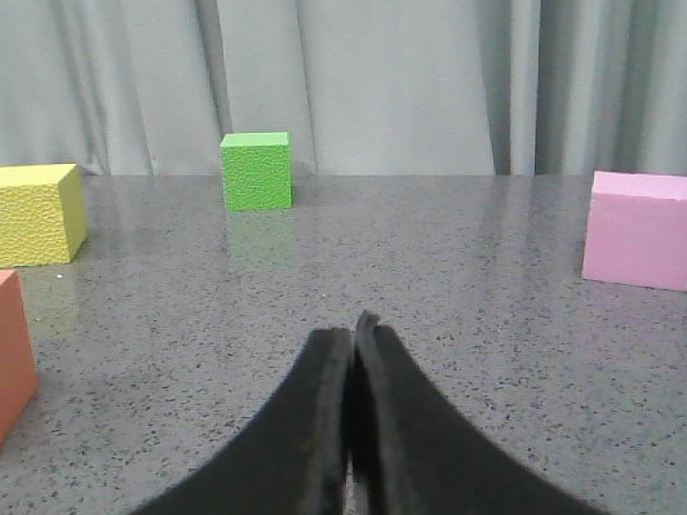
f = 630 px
1. Which is the far one, the surface at [9, 240] or the surface at [151, 478]?
Farther: the surface at [9, 240]
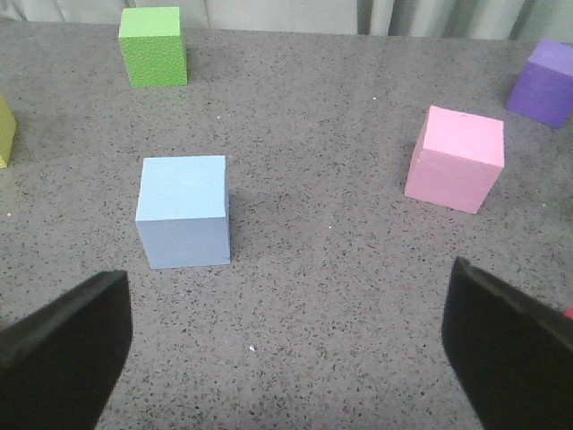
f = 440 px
2. Which is the far one, the surface at [213, 32] or the surface at [58, 232]?
Farther: the surface at [213, 32]
